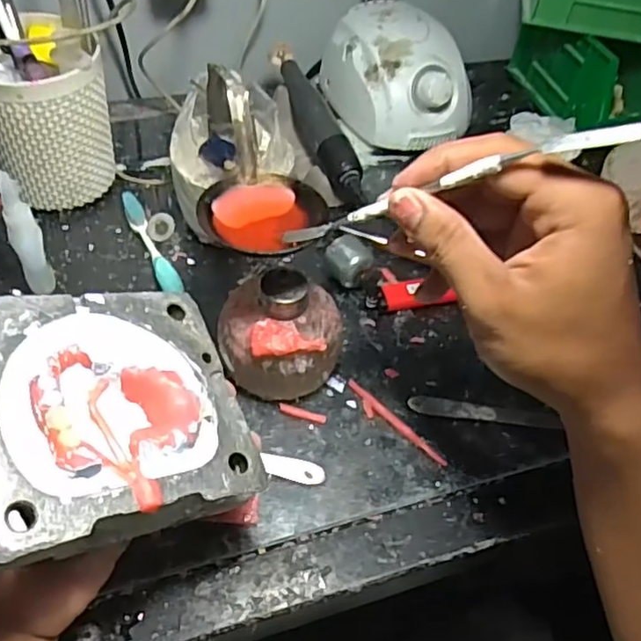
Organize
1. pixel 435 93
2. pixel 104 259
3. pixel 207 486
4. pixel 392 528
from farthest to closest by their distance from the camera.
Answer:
pixel 435 93 > pixel 104 259 > pixel 392 528 > pixel 207 486

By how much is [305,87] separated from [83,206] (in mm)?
205

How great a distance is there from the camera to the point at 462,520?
0.36 meters

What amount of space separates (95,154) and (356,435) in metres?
0.28

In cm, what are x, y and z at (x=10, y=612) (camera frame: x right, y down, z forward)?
(-12.7, 12.0, 25.6)

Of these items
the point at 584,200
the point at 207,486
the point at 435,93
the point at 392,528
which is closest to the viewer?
the point at 584,200

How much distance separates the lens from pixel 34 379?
27.1 centimetres

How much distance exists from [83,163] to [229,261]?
128mm

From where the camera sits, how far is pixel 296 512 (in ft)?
1.17

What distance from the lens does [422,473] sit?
378 mm

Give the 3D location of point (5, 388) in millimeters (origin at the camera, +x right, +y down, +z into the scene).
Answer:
(-130, 28, 262)

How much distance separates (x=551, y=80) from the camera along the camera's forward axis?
2.080ft

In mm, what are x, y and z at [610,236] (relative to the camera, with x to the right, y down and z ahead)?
(113, -33, 257)

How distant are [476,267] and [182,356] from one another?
0.15 m

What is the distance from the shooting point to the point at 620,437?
271mm

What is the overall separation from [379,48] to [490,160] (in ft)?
1.08

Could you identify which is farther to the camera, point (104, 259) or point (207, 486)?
point (104, 259)

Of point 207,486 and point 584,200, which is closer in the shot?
point 584,200

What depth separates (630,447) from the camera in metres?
0.27

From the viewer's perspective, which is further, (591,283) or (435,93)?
(435,93)

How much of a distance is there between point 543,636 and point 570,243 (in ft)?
1.23

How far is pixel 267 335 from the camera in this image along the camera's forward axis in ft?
1.20

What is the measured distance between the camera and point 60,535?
0.24 metres
